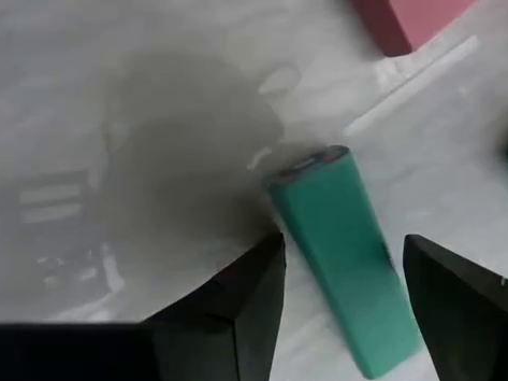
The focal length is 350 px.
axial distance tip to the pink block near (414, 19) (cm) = 0.9
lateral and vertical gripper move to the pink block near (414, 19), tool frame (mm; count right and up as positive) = (+19, +67)
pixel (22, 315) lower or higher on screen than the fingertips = lower
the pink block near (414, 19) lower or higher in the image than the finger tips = higher
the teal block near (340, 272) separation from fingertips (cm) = 1.0
